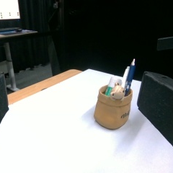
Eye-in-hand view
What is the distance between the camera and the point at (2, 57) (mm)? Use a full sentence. Relative to the camera, the point at (2, 57) sits at a depth of 2082 mm.
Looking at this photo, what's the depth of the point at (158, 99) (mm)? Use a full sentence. The image puts the point at (158, 99) at a depth of 93 mm.
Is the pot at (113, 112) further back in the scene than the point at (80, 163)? Yes.
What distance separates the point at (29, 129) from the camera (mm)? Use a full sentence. From the lens, the point at (29, 129) is about 338 mm away.
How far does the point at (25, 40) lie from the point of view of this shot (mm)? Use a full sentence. The depth at the point at (25, 40) is 2392 mm.
